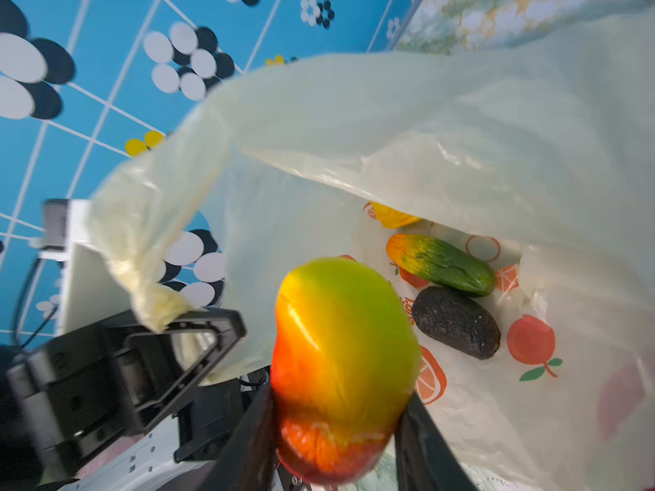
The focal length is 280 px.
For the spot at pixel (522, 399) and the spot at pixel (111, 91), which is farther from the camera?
the spot at pixel (111, 91)

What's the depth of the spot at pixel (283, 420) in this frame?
Depth: 8.1 centimeters.

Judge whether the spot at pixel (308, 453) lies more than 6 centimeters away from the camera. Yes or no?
yes

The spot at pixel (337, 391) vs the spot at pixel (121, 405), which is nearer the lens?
The spot at pixel (337, 391), by the look of it.

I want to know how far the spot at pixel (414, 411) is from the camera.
Depth: 7.5 centimeters.

